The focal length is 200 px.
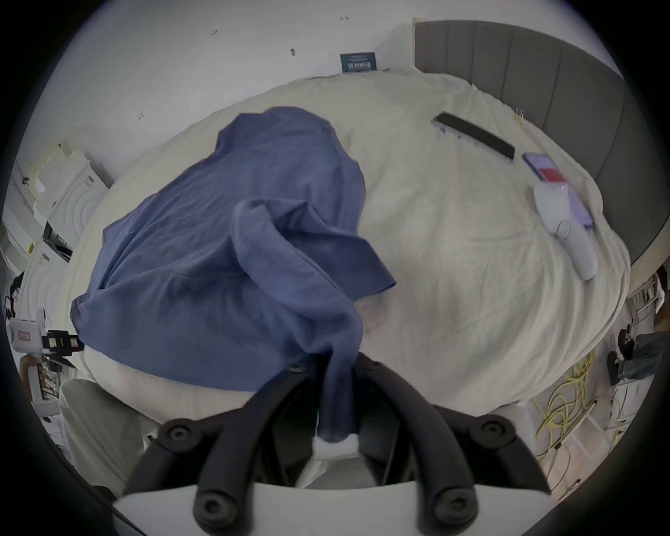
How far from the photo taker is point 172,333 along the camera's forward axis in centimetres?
15.8

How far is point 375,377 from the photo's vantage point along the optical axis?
0.07m

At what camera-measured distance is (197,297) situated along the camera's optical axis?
0.17 metres

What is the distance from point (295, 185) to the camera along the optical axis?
8.37 inches

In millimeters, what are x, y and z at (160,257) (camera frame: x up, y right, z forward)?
(15, -241, 203)

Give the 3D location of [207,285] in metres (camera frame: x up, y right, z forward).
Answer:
(-0.018, -0.133, 0.178)

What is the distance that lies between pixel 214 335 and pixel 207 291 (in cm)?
4.8

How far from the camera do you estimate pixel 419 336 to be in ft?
0.43

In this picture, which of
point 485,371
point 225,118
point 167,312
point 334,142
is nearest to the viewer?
point 485,371

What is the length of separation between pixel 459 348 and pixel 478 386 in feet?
0.12

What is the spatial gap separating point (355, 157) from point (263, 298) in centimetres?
20.1

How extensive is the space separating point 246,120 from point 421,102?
0.36 meters

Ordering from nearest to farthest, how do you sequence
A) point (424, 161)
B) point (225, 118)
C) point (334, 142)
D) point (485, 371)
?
point (485, 371) → point (424, 161) → point (334, 142) → point (225, 118)

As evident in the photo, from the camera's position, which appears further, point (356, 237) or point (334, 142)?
point (334, 142)

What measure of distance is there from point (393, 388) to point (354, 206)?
0.534 feet

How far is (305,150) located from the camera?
24.3 cm

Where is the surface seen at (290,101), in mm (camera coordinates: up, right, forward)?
(452, -122, 404)

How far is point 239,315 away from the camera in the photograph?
160mm

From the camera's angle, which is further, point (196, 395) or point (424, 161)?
point (424, 161)

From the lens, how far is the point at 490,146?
0.700 ft

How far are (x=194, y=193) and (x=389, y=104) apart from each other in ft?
1.30

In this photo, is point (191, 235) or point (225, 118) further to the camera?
point (225, 118)

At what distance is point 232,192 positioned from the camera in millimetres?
233
